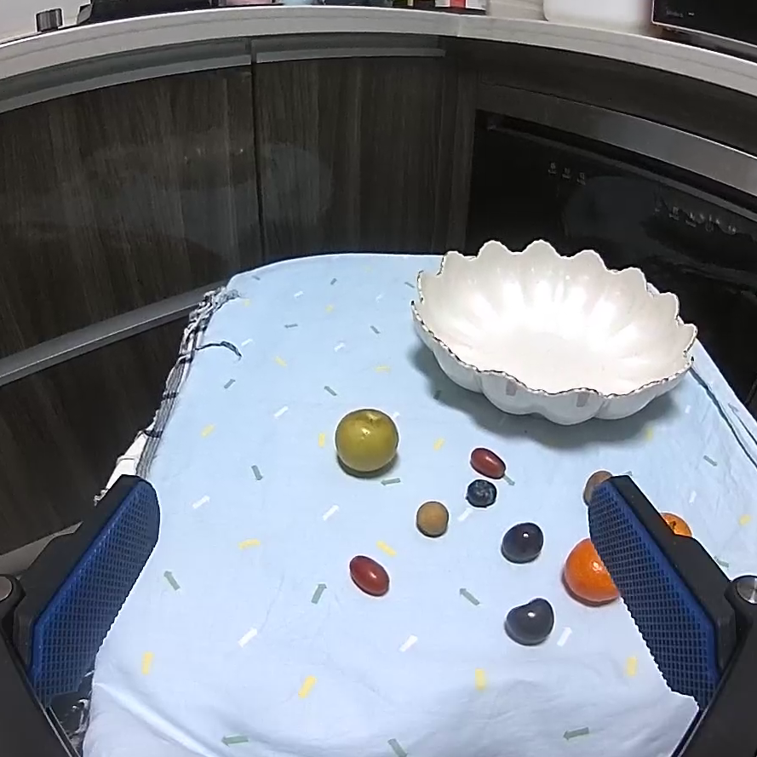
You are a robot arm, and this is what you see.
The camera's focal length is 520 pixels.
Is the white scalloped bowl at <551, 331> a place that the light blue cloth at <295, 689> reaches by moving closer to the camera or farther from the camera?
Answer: farther
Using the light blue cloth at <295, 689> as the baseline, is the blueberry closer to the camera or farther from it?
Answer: farther
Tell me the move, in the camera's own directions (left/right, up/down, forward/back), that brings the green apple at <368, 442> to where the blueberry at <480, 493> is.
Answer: 8.1 centimetres right; 3.7 centimetres down; 1.3 centimetres back
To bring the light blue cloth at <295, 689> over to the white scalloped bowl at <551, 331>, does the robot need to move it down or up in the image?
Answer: up
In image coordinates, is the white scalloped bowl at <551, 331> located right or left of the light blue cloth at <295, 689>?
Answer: right
